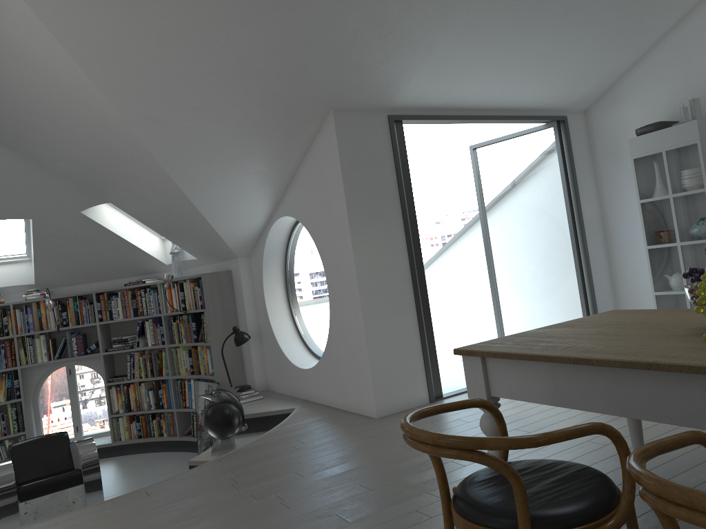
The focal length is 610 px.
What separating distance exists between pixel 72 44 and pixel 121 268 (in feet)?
15.3

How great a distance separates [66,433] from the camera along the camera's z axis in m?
5.93

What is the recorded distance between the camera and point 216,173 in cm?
510

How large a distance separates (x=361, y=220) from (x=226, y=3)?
195 centimetres

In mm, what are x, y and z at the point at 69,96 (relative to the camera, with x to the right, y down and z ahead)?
(-1906, -1005, 4106)

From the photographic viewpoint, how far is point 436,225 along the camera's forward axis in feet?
68.1

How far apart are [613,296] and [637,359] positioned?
4878mm

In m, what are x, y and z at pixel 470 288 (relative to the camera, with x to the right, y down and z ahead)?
(1.62, 0.59, 8.40)

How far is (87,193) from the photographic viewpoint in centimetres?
636

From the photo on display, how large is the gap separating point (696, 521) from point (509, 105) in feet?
16.8

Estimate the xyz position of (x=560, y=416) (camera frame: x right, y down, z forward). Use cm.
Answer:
(139, 114, 410)

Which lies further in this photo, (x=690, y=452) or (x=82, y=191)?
(x=82, y=191)

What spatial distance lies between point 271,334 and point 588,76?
403 cm

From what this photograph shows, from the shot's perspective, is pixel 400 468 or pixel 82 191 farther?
pixel 82 191

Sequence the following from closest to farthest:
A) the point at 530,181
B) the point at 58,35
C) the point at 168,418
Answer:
the point at 58,35
the point at 168,418
the point at 530,181

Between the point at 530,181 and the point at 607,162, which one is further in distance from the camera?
the point at 530,181

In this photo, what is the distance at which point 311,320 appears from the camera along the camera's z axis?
2173 cm

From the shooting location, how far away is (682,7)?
5240 mm

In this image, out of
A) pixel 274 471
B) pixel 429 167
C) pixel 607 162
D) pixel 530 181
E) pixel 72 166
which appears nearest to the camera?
pixel 274 471

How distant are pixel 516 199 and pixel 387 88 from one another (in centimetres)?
2307

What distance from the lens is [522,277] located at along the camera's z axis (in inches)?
1048

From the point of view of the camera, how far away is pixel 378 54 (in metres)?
4.44

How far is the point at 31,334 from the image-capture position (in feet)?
24.2
